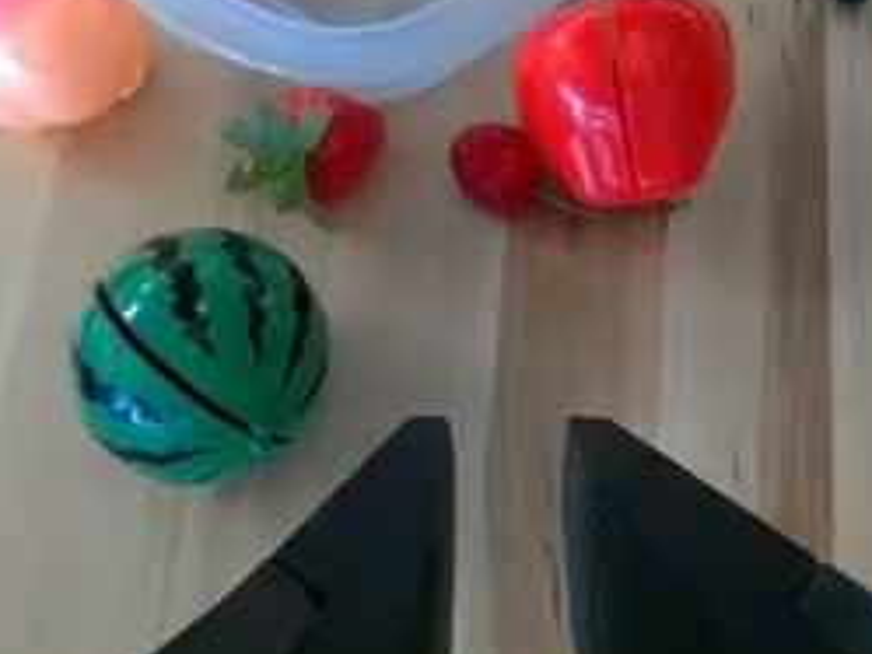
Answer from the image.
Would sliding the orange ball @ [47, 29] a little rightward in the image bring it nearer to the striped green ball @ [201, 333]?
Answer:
yes
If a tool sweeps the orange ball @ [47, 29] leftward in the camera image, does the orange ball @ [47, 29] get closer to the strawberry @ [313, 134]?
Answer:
no
